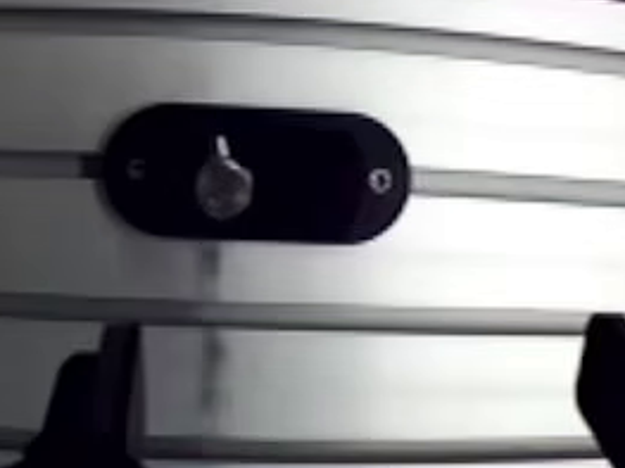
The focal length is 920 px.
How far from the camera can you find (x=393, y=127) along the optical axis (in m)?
0.322

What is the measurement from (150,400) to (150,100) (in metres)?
0.105

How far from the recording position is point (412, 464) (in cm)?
33.3

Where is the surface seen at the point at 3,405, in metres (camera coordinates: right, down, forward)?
(-0.109, 0.061, 0.308)

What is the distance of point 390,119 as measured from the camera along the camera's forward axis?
12.65 inches

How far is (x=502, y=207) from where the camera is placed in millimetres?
330

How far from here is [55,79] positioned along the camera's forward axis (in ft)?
0.992

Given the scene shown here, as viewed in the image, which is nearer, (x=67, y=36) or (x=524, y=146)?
(x=67, y=36)

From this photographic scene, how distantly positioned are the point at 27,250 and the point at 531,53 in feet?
0.650

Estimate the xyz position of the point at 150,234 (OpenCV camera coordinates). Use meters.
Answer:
(-0.054, 0.000, 0.303)

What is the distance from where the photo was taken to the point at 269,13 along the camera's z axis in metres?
0.312

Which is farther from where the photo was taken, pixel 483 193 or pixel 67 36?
pixel 483 193

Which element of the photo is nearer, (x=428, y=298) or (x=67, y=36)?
(x=67, y=36)

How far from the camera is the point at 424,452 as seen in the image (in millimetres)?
337

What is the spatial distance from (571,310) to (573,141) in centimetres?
6.3

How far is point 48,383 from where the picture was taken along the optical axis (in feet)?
1.017

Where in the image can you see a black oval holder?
[257, 174]

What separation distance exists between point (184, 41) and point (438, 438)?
0.562 ft
